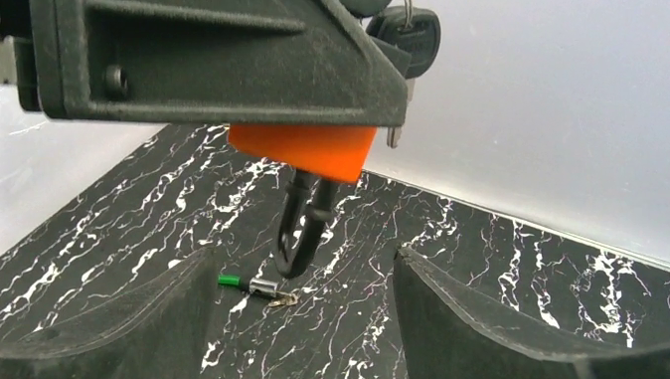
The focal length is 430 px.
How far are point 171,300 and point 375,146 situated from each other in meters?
0.734

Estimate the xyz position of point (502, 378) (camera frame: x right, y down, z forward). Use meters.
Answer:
(0.026, 0.029, 0.067)

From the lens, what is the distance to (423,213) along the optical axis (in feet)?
2.487

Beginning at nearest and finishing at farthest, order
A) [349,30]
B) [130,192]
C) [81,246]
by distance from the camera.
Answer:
[349,30], [81,246], [130,192]

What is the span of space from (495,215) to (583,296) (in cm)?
18.3

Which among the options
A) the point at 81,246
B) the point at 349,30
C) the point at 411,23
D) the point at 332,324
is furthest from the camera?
the point at 81,246

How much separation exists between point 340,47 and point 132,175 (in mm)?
775

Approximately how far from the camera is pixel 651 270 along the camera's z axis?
694mm

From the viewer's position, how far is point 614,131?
2.045 feet

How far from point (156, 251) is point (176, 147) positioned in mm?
266

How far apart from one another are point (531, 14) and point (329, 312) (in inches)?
18.83

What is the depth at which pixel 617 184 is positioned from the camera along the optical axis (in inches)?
26.29

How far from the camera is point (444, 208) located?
769 millimetres

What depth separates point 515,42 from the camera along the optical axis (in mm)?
605

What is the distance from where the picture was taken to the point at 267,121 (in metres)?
0.107

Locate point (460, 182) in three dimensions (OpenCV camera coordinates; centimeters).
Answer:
(22.3, -1.2, 78.5)

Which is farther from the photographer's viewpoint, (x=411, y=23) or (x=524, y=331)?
(x=411, y=23)

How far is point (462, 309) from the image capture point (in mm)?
91

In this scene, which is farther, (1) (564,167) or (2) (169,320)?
(1) (564,167)

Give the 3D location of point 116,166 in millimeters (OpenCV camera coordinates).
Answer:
(-418, -44, 800)

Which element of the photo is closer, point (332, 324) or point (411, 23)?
point (411, 23)

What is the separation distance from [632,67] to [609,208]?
9.15 inches

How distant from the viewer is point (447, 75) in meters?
0.672
